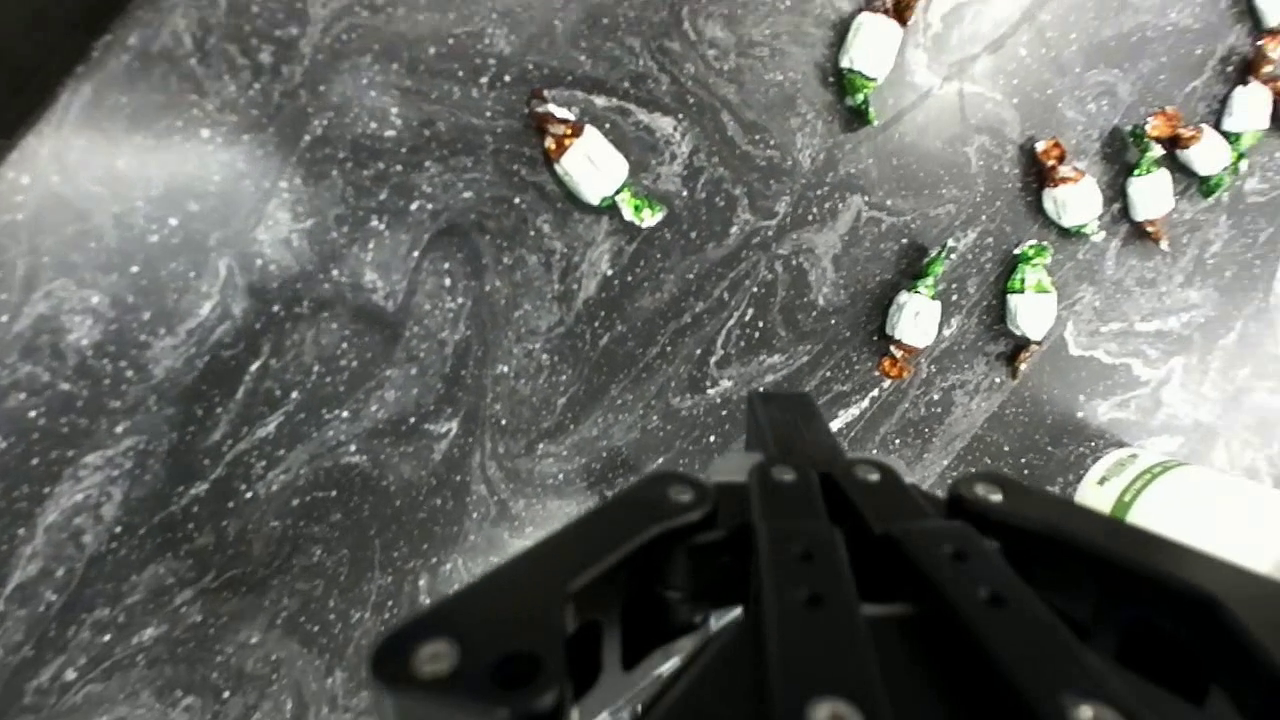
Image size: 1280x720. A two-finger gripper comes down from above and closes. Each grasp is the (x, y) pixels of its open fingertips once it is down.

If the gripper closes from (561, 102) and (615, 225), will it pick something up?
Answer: No

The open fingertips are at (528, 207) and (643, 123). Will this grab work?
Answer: Yes

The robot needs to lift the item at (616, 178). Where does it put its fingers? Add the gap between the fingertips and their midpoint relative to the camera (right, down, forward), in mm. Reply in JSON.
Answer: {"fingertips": [[544, 207], [630, 124]], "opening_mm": 43, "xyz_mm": [-21, -71, 263]}

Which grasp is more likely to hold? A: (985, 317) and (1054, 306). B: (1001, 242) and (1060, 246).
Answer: A

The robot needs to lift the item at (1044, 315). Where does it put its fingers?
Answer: [[978, 312], [1060, 307]]

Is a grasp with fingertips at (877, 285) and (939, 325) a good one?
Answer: Yes

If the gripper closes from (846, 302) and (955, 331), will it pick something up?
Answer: Yes

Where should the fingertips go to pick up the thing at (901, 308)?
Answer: [[878, 254], [934, 369]]

